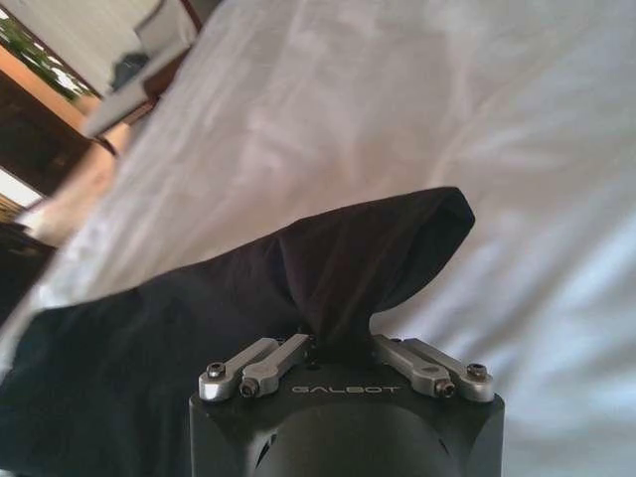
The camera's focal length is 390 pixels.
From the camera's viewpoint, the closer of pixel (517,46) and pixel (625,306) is pixel (625,306).
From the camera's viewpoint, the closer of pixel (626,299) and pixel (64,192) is pixel (626,299).
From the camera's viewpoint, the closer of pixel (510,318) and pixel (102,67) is pixel (510,318).
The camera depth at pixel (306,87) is 52.4 cm.
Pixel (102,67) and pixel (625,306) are 462.5 cm apart.
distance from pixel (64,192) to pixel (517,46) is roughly 469.2 cm
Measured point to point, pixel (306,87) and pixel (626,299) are 44.0 cm apart.
